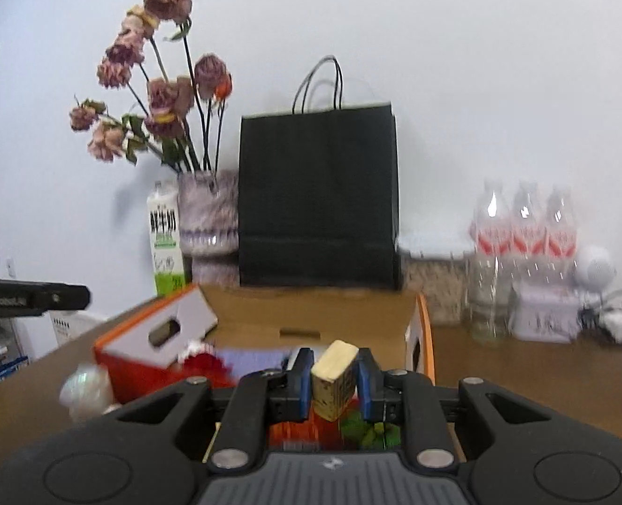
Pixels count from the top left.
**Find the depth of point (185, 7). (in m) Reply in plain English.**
From the lens, point (185, 7) is about 0.370 m away.

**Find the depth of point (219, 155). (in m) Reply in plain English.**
From the lens, point (219, 155) is about 0.692 m away.

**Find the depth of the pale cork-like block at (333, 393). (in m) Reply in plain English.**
From the lens, the pale cork-like block at (333, 393) is about 0.121 m away.

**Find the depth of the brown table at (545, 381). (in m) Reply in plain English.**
From the lens, the brown table at (545, 381) is about 0.325 m away.

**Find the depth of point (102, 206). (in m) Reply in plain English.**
From the lens, point (102, 206) is about 0.853 m away.

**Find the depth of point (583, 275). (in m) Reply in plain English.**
From the lens, point (583, 275) is about 0.449 m away.

